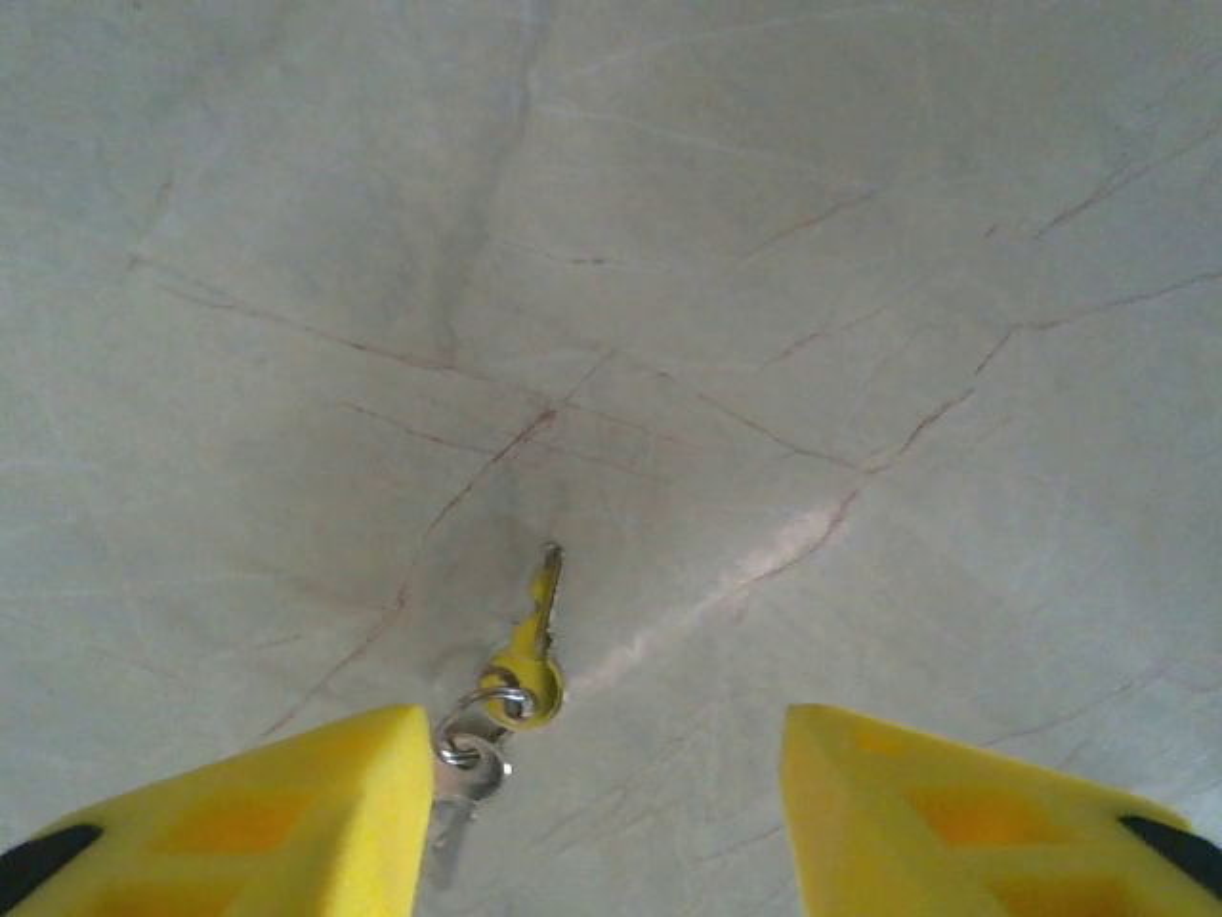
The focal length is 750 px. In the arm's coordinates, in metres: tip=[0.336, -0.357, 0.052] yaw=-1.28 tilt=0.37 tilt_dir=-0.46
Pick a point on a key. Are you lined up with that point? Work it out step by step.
Key: pixel (531, 640)
Going straight down, the gripper lands at: (559, 647)
Gap right in the picture: about -0.004 m
Gap up in the picture: about 0.001 m
Picture right, in the arm's axes = (cos(yaw), sin(yaw)) = (cos(-1.28), sin(-1.28)) = (0.287, -0.958)
Picture up, in the arm's axes = (-sin(yaw), cos(yaw)) = (0.958, 0.287)
Move = gap right * picture right + gap up * picture up = -0.004 * (0.287, -0.958) + 0.001 * (0.958, 0.287) = (0.000, 0.004) m
New position = tip + move = (0.336, -0.357) + (0.000, 0.004) = (0.336, -0.353) m
Length of the move = sqrt(0.000^2 + 0.004^2) = 0.004 m
Lined up (within 0.02 m)? 0.004 < 0.02, so yes
